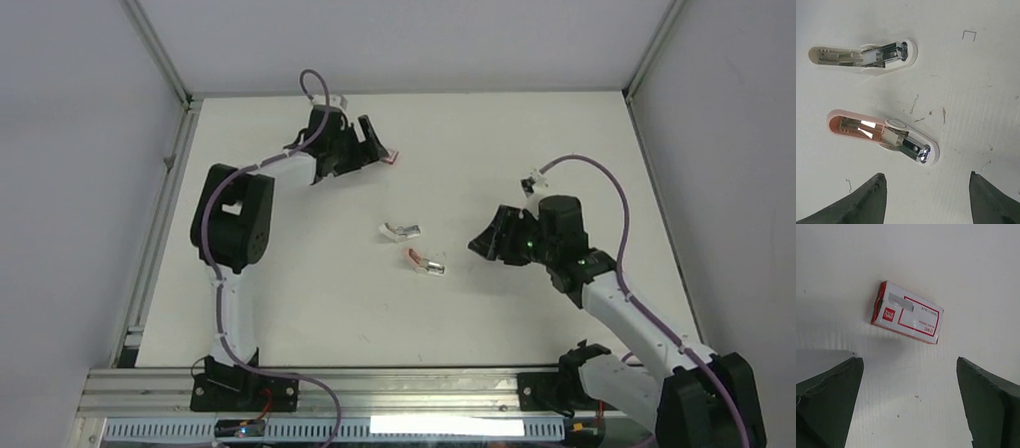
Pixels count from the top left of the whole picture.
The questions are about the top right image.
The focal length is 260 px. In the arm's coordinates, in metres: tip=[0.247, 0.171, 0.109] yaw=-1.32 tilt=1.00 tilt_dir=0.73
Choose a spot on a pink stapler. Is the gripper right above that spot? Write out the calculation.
Pink stapler: pixel (883, 134)
Spot straight below the gripper: (993, 165)
Gap right in the picture ≈ -0.109 m
Gap up in the picture ≈ 0.027 m
Picture right, in the arm's axes = (cos(yaw), sin(yaw)) = (cos(-1.32), sin(-1.32)) = (0.248, -0.969)
Picture up, in the arm's axes = (-sin(yaw), cos(yaw)) = (0.969, 0.248)
Move = gap right · picture right + gap up · picture up = -0.109 · (0.248, -0.969) + 0.027 · (0.969, 0.248) = (-0.001, 0.112) m
Goal = tip + move = (0.247, 0.171) + (-0.001, 0.112) = (0.246, 0.283) m
Length of the move = √((-0.001)² + 0.112²) = 0.112 m
Lined up (within 0.02 m)? 0.112 ≥ 0.02, so no
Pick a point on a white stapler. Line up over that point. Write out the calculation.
White stapler: pixel (866, 54)
Spot straight below the gripper: (993, 165)
Gap right in the picture ≈ -0.135 m
Gap up in the picture ≈ 0.113 m
Picture right, in the arm's axes = (cos(yaw), sin(yaw)) = (cos(-1.32), sin(-1.32)) = (0.248, -0.969)
Picture up, in the arm's axes = (-sin(yaw), cos(yaw)) = (0.969, 0.248)
Move = gap right · picture right + gap up · picture up = -0.135 · (0.248, -0.969) + 0.113 · (0.969, 0.248) = (0.076, 0.159) m
Goal = tip + move = (0.247, 0.171) + (0.076, 0.159) = (0.323, 0.330) m
Length of the move = √(0.076² + 0.159²) = 0.176 m
Lined up already (within 0.02 m)? 0.176 ≥ 0.02, so no
